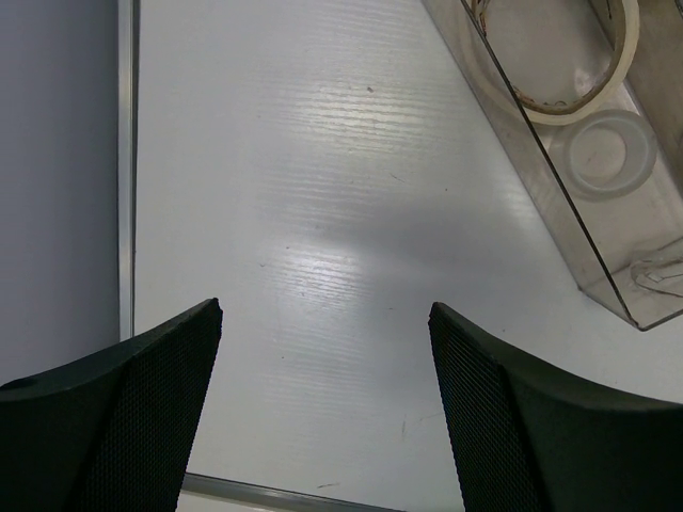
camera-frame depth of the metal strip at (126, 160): 28.3 cm.
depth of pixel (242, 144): 27.0 cm.
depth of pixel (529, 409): 7.0 cm.
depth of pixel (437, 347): 13.9 cm.
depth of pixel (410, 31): 24.5 cm.
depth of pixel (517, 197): 25.9 cm.
